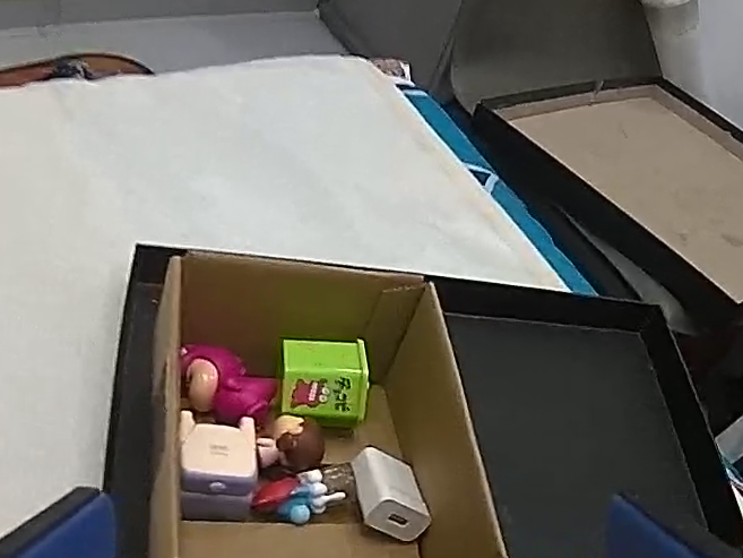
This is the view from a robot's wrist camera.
> With the pale lilac block at <219, 466> as the goal, is the required motion of the white charger plug to the left or to the right in the image?
Left.
> Is the width of the green cube at <327, 378> shorter than 110 millimeters? (Y/N)
Y.
> Considering only the vertical axis of the image, is the white charger plug down or up from the green cube at <327, 378>?
Down.
> With respect to the picture, does the green cube at <327, 378> head down or up to reach the pale lilac block at <219, 466>?
Down.
